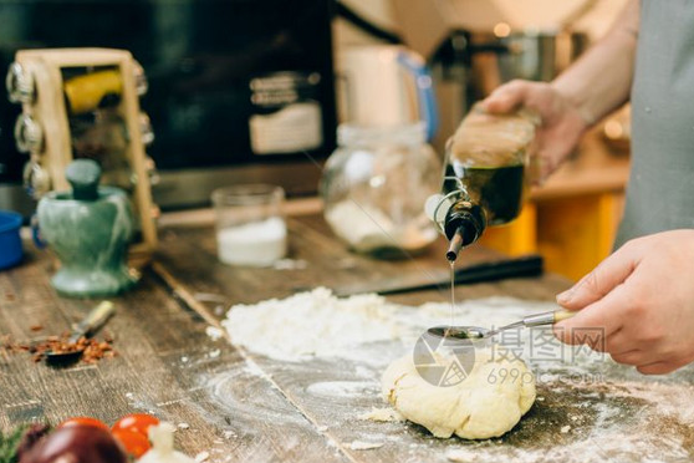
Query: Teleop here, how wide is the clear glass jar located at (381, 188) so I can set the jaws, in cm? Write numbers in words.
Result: Thirteen centimetres.
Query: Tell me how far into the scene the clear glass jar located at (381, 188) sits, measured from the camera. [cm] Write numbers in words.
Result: One hundred thirty-one centimetres.
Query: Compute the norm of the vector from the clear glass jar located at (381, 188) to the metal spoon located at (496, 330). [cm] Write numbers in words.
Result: Forty-two centimetres.
